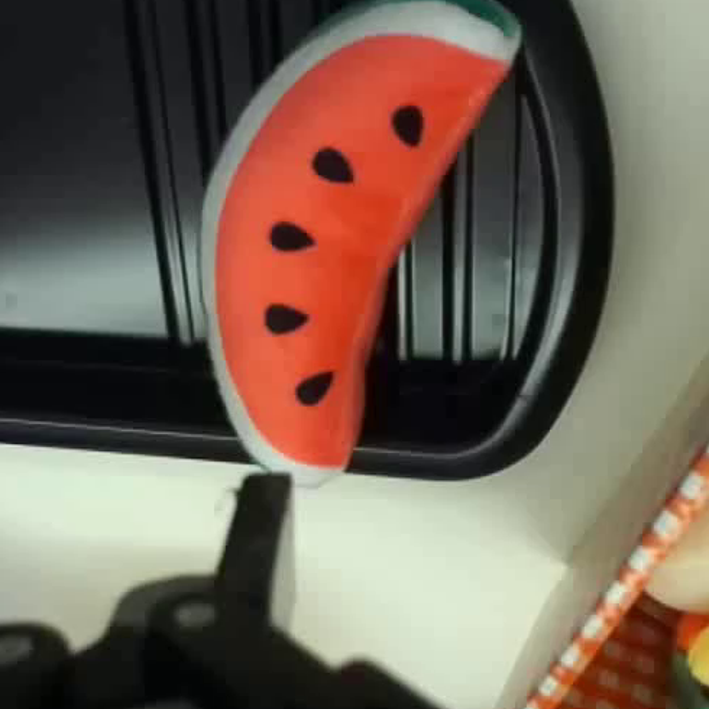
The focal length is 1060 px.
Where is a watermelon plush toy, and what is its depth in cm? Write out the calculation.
Pixel: (361, 116)
Edge pixels: (216, 166), (403, 244)
Span in pixels = √((403 − 216)² + (244 − 166)²) = 203 px
True span ≈ 4.9 cm
Distance from the camera = focal length × true span ÷ span in pixels = 1060 × 4.9 ÷ 203 = 25.6 cm
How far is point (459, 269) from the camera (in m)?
0.306
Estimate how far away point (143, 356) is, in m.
0.344
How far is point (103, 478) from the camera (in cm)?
37.4
